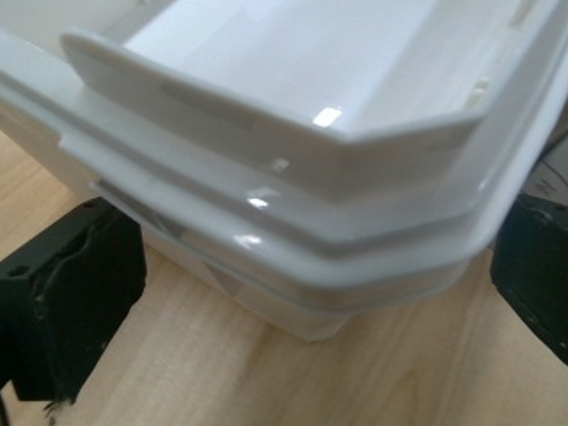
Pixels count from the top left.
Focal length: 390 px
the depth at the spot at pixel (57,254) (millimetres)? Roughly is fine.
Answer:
About 67 millimetres.
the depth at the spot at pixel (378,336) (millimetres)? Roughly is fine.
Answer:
About 164 millimetres.
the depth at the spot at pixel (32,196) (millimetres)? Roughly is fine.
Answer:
About 200 millimetres.
